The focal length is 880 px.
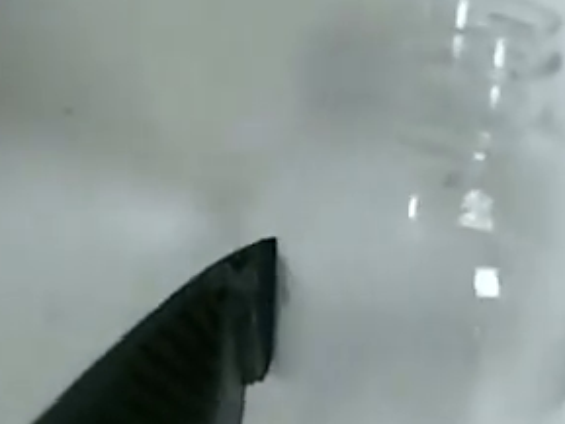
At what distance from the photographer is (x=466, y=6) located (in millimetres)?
121

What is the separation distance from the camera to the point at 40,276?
14.9cm

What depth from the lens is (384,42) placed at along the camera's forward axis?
12.5 cm

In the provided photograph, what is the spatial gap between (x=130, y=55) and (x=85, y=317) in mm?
47

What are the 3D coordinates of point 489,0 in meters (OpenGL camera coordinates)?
(0.029, 0.030, -0.120)

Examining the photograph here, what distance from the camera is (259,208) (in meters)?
0.140

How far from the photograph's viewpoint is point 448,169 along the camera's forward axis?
0.133 m

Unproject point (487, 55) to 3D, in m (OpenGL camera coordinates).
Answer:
(0.029, 0.022, -0.123)

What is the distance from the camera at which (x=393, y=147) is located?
0.436 ft

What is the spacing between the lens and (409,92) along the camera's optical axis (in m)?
0.128

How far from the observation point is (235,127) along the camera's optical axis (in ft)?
0.439

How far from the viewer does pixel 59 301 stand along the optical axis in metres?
0.151

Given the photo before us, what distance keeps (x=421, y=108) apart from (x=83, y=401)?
0.062 meters

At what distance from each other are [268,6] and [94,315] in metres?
0.060

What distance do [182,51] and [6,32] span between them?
2.5 centimetres

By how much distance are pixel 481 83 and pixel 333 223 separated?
3.3cm

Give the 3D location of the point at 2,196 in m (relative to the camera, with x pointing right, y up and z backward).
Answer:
(-0.043, 0.003, -0.144)

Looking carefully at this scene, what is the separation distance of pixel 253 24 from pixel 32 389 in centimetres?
7.7
